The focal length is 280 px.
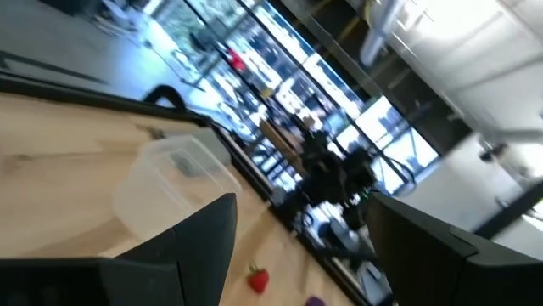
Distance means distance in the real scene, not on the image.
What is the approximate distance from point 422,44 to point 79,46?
4116 mm

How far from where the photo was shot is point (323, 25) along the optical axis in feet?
13.774

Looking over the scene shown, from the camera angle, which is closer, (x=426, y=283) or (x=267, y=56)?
(x=426, y=283)

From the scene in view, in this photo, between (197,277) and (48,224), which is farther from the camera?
(48,224)

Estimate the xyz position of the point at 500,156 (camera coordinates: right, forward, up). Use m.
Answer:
(3.214, 3.865, -0.012)

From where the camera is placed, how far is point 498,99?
350.2cm

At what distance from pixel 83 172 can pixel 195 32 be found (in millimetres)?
4575

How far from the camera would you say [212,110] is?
4.016 metres

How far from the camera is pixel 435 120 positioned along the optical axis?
4.071 metres

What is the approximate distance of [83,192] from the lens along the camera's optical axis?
307 mm

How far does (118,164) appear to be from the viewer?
1.282 feet

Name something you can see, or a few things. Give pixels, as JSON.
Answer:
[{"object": "tupperware", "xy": [174, 182]}]

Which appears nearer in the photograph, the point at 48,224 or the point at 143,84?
the point at 48,224

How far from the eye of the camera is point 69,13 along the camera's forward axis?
9.839 feet

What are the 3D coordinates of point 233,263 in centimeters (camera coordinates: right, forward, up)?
(-6.5, 43.9, -17.2)

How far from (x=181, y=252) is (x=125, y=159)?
40.5 cm

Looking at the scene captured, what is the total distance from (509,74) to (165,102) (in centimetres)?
404.8

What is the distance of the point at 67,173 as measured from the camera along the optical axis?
1.011 feet
